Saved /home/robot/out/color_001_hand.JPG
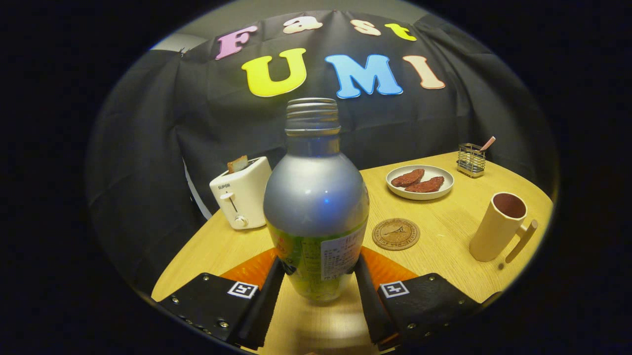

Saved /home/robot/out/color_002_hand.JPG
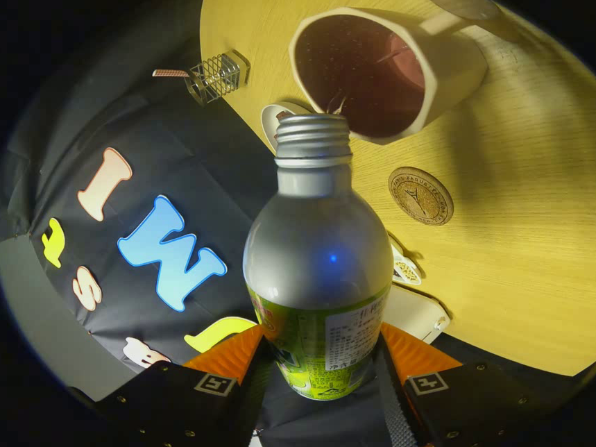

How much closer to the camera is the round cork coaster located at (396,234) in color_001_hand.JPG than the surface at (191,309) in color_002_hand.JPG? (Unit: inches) 15.3 inches
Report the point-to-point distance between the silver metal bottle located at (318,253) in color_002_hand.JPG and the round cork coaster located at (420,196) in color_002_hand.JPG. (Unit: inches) 9.0 inches
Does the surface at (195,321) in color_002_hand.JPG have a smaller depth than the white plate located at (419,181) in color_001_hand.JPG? No
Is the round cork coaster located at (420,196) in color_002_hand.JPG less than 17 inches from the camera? Yes
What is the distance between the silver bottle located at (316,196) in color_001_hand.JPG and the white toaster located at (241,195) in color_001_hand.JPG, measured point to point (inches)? 11.5 inches
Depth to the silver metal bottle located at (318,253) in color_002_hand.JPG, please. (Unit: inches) 2.9 inches
